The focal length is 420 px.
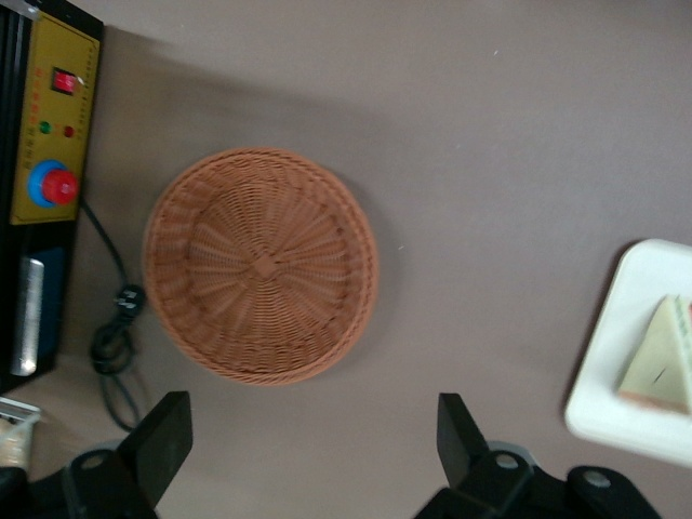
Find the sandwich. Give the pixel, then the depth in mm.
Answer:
(660, 361), 520 mm

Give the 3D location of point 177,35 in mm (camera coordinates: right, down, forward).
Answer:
(-216, -290, 526)

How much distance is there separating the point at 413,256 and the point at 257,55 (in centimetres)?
31.9

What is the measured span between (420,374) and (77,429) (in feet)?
1.741

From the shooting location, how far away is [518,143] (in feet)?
1.654

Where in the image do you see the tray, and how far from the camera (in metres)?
(606,380), 0.537 metres

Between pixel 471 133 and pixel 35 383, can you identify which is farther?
pixel 35 383

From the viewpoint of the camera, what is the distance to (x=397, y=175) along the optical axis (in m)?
0.526

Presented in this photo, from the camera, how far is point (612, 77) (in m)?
0.481

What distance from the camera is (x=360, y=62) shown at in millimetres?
508

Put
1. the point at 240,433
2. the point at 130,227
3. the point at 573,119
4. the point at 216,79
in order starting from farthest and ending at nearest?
the point at 240,433 > the point at 130,227 > the point at 216,79 > the point at 573,119

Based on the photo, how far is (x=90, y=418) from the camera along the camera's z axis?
63.6 centimetres

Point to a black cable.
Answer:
[114,335]

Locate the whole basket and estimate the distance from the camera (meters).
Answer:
(261, 266), 0.545 meters

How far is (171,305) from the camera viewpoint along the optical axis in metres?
0.539

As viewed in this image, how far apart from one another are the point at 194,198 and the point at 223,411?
309mm

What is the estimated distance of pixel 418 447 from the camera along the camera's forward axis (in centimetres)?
58.6

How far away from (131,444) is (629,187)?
57.0 centimetres

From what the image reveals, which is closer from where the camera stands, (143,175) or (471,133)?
(471,133)

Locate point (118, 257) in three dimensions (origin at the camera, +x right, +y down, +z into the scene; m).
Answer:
(-0.321, -0.010, 0.582)

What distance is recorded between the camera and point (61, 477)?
0.332 ft
